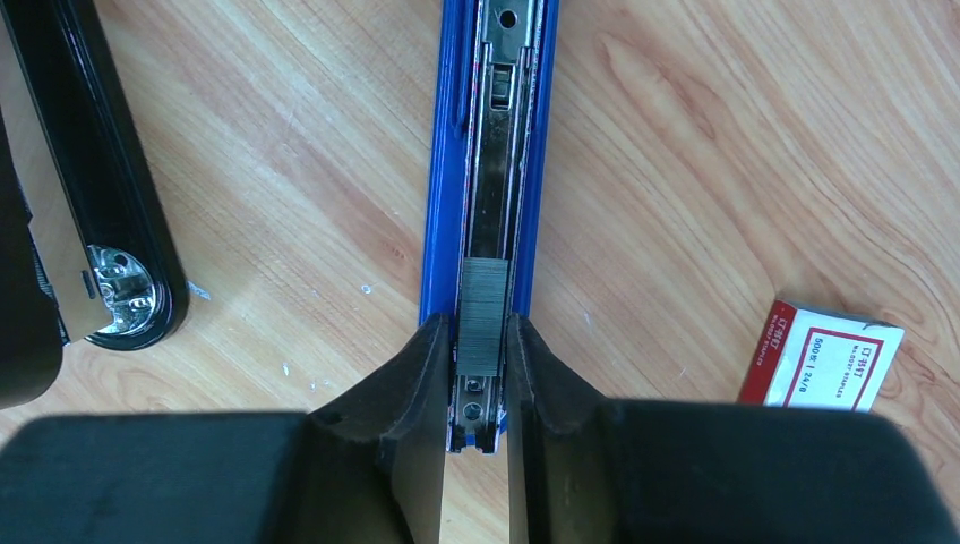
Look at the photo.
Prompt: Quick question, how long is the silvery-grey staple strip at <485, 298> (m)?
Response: Around 0.03 metres.

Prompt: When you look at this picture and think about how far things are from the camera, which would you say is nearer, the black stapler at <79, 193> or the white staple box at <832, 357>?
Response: The black stapler.

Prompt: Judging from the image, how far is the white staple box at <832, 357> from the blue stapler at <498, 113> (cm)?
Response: Around 14 centimetres.

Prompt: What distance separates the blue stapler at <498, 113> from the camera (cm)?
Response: Around 12 centimetres.

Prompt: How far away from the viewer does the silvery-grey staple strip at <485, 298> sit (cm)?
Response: Around 13 centimetres.

